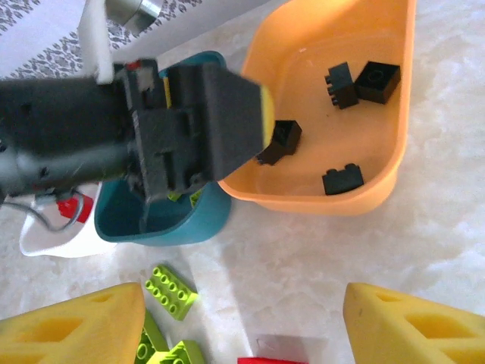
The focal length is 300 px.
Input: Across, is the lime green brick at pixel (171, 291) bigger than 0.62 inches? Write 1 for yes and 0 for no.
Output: 1
